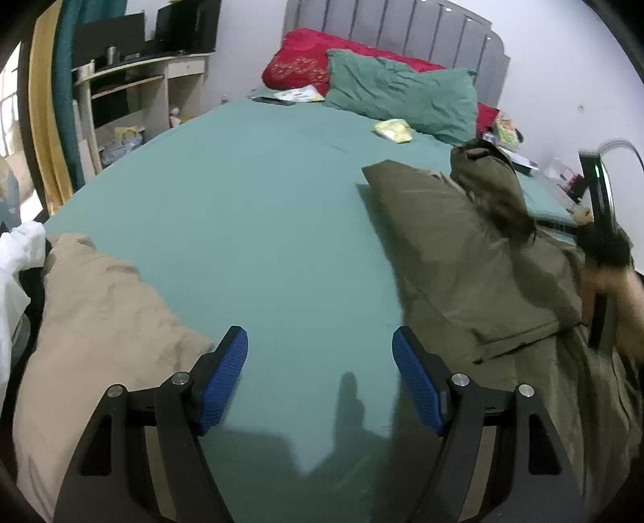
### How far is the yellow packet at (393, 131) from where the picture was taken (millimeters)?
About 587 millimeters.

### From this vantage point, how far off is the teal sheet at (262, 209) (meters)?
About 0.268 meters.

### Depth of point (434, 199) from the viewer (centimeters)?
About 24.7 centimeters.

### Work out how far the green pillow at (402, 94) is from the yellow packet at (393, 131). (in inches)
About 12.5 inches.

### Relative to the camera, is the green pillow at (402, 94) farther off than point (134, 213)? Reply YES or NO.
YES.

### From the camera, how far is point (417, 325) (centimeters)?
About 16.3 centimeters.

